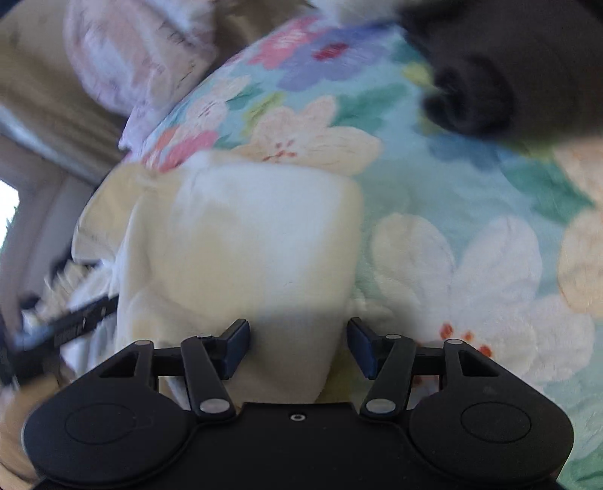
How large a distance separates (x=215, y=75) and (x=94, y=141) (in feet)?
2.942

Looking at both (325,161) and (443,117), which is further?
(325,161)

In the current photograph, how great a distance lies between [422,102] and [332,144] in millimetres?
78

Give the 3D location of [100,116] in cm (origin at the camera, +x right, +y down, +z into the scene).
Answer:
(-94.5, -70.1, 97.5)

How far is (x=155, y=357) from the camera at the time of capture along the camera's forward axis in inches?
3.09

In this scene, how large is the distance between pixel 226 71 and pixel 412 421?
0.580 meters

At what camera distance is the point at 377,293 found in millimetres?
141

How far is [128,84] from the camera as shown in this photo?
0.627 meters

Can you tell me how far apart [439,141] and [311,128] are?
11.6 cm

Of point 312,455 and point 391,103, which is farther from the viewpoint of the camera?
point 391,103

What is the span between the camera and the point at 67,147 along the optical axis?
83.0 cm

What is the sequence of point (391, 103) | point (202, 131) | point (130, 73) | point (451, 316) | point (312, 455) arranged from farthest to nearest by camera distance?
1. point (130, 73)
2. point (202, 131)
3. point (391, 103)
4. point (451, 316)
5. point (312, 455)

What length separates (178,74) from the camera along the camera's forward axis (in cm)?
51.9

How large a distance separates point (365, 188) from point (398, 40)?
19.9cm

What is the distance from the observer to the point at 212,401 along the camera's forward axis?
5.8cm

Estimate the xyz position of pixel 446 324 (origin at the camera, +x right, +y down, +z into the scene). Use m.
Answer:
(0.070, 0.030, 0.116)

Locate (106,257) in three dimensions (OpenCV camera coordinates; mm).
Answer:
(-227, -6, 281)

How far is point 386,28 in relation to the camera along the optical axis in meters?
0.230

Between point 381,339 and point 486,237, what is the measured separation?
3.12 inches

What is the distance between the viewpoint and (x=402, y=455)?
0.042 m

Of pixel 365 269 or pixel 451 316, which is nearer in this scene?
pixel 451 316

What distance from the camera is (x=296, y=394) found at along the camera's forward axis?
0.401 ft

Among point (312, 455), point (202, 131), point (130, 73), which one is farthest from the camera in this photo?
point (130, 73)
